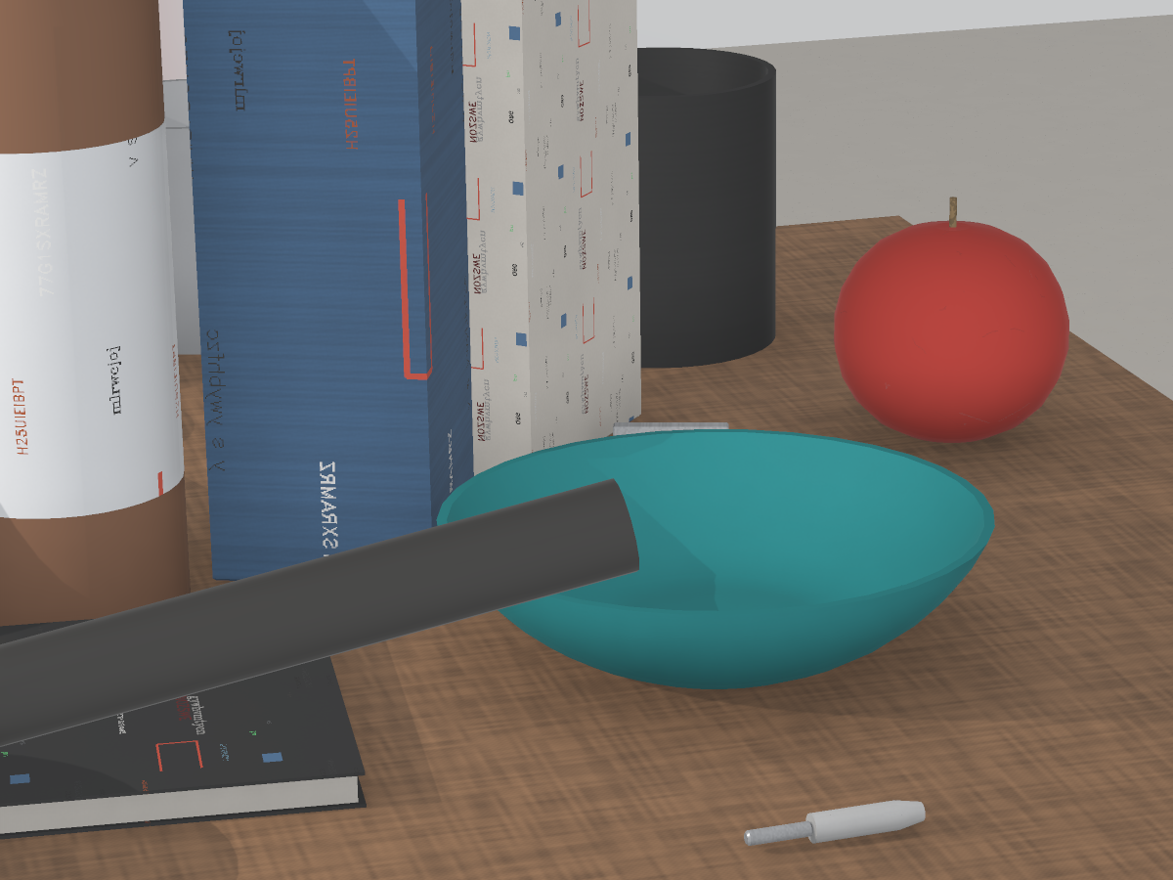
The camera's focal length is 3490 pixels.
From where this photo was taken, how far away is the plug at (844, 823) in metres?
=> 0.895
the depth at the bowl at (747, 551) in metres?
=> 1.078
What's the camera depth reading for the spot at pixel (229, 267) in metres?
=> 1.055
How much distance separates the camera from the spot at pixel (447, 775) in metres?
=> 0.942
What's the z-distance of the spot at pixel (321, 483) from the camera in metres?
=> 1.073
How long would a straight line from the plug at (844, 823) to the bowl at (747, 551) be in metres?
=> 0.195
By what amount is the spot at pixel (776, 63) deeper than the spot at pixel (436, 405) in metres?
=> 4.710
